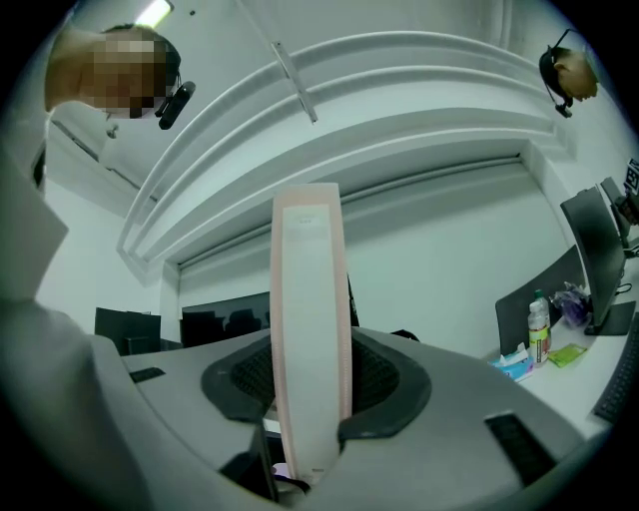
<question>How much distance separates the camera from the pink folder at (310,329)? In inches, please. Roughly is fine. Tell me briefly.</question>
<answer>The distance from the camera to the pink folder at (310,329) is 3 in.</answer>
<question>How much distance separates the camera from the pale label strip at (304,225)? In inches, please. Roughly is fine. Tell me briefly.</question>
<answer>The distance from the camera to the pale label strip at (304,225) is 4 in.</answer>
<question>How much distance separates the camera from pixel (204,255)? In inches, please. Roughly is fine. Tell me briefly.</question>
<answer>The distance from the camera to pixel (204,255) is 48 in.</answer>
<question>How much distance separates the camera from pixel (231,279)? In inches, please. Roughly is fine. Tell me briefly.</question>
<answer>The distance from the camera to pixel (231,279) is 42 in.</answer>
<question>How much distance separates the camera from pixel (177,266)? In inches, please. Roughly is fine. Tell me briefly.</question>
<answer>The distance from the camera to pixel (177,266) is 53 in.</answer>
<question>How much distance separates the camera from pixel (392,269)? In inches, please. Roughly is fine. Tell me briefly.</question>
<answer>The distance from the camera to pixel (392,269) is 28 in.</answer>
